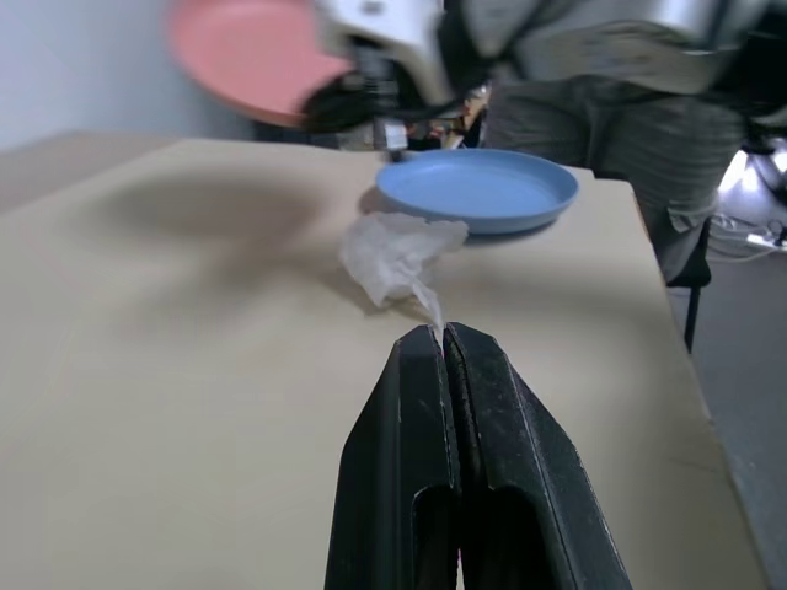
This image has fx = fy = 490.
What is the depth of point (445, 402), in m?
0.07
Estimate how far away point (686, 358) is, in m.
0.27
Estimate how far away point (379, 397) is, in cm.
7.3
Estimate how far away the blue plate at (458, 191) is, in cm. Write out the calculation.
Actual span ≈ 17.9 cm
Endpoints: (381, 191), (577, 191)
Span in the image = 577 − 381 = 196 px
Distance from the camera = focal length × actual span / span in the image = 490 × 17.9 / 196 = 44.8 cm
